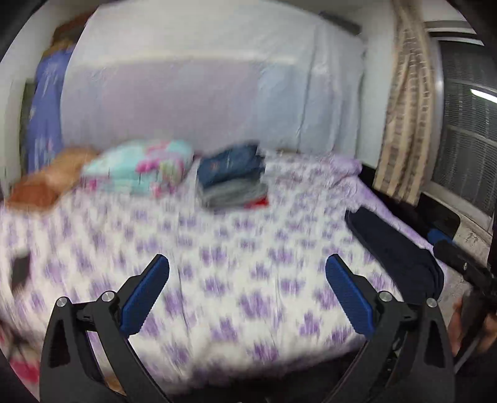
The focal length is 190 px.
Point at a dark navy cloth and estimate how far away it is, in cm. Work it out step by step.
Pixel: (240, 161)
Opposite edges: (197, 171), (263, 159)
Size in the image = √((263 - 197)² + (171 - 159)²) = 67 px
Physical size ≈ 24.1 cm
Depth = focal length · physical size / size in the image = 190 · 24.1 / 67 = 68.3 cm
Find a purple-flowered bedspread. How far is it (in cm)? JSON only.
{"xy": [247, 301], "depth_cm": 32.5}
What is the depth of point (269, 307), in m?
0.316
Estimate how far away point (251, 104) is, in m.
0.924
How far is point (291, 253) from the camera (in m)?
0.473
